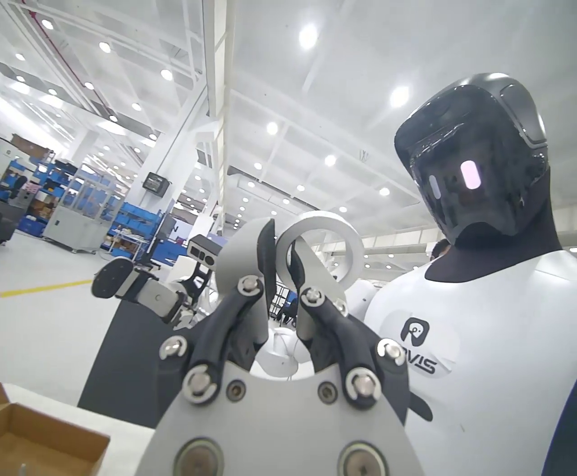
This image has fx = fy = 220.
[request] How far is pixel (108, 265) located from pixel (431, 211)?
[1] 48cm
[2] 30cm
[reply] 1
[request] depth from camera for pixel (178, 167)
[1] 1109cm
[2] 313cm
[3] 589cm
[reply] 3
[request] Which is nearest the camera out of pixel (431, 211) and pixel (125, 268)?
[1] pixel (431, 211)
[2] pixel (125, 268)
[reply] 2
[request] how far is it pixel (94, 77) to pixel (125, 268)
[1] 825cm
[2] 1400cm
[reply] 1
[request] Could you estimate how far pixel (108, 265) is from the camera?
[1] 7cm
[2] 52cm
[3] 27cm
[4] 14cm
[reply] 3
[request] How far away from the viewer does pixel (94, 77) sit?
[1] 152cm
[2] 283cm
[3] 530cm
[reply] 3
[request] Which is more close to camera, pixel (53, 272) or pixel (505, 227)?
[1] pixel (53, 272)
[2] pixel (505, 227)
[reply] 2
